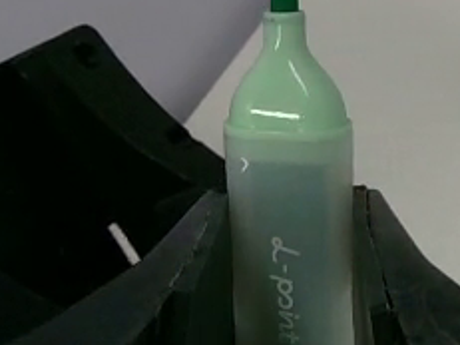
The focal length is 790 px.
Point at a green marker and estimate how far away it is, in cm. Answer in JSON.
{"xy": [289, 132], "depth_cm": 13.3}
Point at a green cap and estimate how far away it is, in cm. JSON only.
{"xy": [285, 0], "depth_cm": 14.0}
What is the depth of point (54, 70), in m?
0.188
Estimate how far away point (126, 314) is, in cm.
8.8
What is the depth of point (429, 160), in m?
0.463
